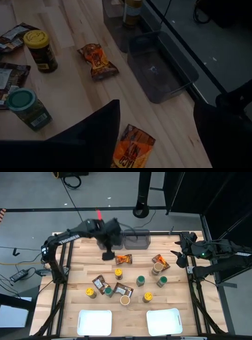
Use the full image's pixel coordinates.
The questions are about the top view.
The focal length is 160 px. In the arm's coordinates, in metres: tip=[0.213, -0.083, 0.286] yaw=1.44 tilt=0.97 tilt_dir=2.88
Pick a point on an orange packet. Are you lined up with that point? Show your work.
Orange packet: pixel (132, 150)
Going straight down, the gripper lands at: (121, 164)
Offset right in the image: about 0.021 m
Offset up in the image: about 0.027 m
Image right, in the arm's axes = (cos(yaw), sin(yaw)) = (cos(1.44), sin(1.44)) = (0.130, 0.991)
Image up, in the arm's axes = (-sin(yaw), cos(yaw)) = (-0.991, 0.130)
Move = offset right * image right + offset up * image up = 0.021 * (0.130, 0.991) + 0.027 * (-0.991, 0.130) = (-0.024, 0.024) m
Target = tip + move = (0.213, -0.083) + (-0.024, 0.024) = (0.189, -0.059) m
Length of the move = sqrt((-0.024)^2 + 0.024^2) = 0.034 m
Lined up (within 0.02 m)? 0.034 >= 0.02, so no
